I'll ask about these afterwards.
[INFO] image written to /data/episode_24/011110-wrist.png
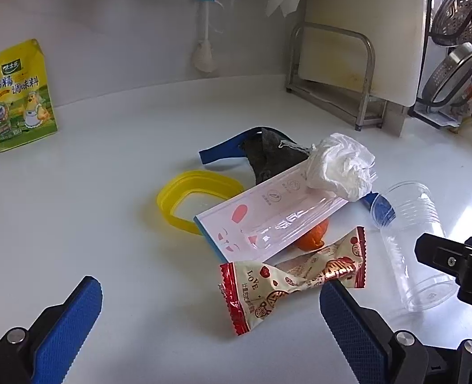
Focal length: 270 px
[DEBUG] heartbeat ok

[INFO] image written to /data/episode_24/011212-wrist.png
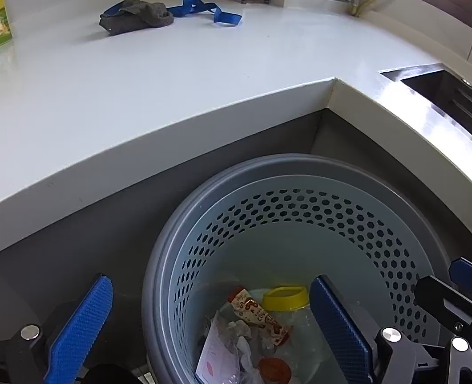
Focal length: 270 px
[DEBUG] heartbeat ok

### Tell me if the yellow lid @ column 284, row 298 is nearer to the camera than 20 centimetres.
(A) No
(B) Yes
A

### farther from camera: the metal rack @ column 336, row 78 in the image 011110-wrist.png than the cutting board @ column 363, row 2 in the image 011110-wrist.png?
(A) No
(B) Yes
B

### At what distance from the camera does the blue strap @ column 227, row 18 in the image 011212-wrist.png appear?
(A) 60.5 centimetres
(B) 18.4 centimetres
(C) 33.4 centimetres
C

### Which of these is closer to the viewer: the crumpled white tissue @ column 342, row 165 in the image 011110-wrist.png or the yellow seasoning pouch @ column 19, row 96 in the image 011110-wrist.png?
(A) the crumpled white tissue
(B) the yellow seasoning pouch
A

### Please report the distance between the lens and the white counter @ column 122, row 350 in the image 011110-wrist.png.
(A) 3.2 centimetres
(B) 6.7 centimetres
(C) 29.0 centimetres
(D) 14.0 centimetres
D

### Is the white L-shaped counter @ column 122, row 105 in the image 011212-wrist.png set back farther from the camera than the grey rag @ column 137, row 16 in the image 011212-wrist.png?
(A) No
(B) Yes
A

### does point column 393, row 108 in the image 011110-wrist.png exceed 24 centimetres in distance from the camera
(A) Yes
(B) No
A

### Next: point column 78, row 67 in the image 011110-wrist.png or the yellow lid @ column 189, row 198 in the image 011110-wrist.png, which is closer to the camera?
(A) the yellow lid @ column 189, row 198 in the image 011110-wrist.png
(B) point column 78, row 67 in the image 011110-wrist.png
A

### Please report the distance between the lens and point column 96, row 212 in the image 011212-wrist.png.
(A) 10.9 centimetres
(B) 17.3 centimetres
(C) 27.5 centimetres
B

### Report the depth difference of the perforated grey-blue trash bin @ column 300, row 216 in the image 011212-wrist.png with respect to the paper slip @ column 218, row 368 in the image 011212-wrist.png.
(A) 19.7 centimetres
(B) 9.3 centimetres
B

